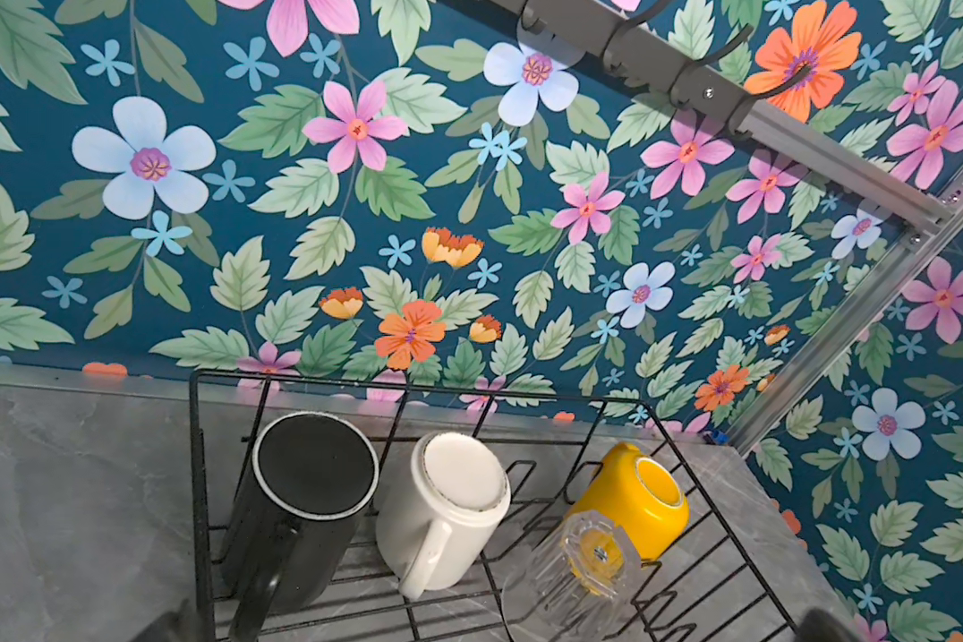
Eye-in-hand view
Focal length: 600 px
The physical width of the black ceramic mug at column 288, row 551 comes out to 7.2 cm.
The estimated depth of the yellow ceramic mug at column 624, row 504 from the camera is 50.5 cm.
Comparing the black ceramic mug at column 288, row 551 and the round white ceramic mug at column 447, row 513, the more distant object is the round white ceramic mug.
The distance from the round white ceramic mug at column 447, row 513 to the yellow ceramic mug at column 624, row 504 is 16.7 cm.
